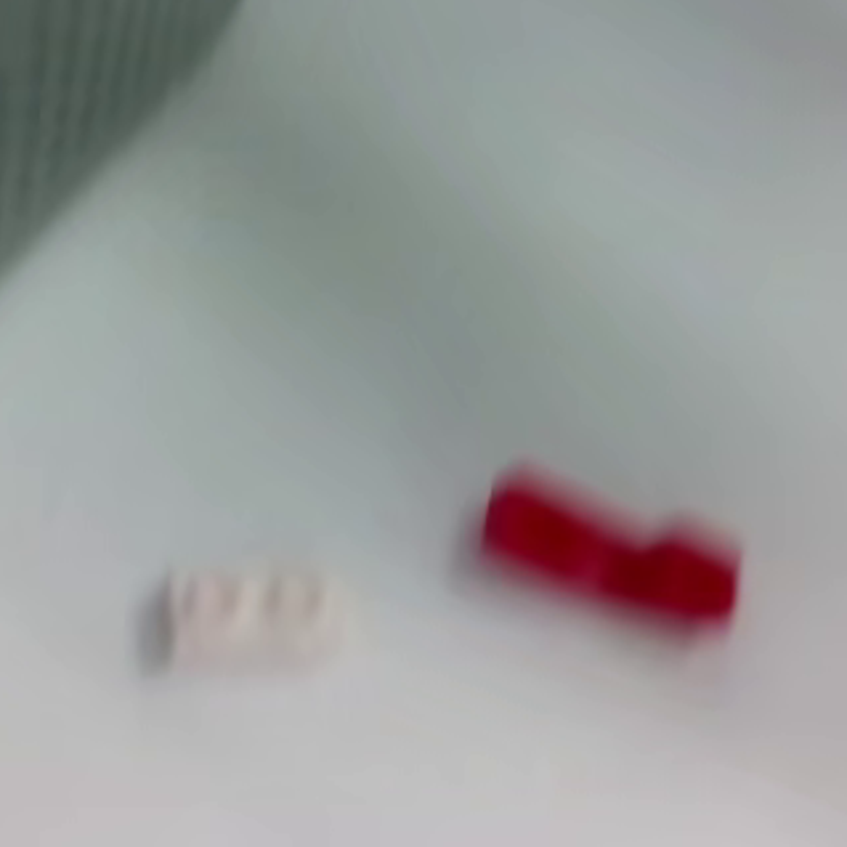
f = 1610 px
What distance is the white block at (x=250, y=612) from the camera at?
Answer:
29.4 centimeters.
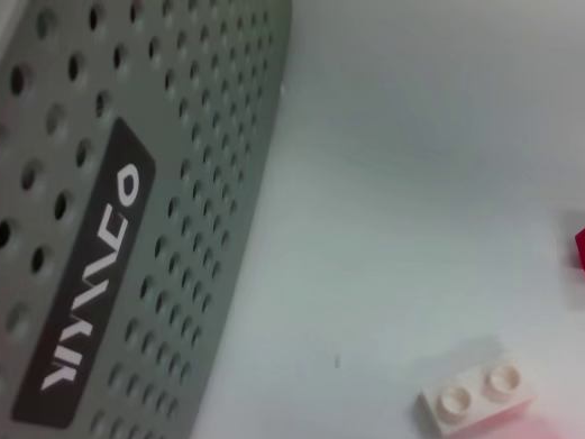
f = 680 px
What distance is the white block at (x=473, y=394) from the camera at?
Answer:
20.4 centimeters.
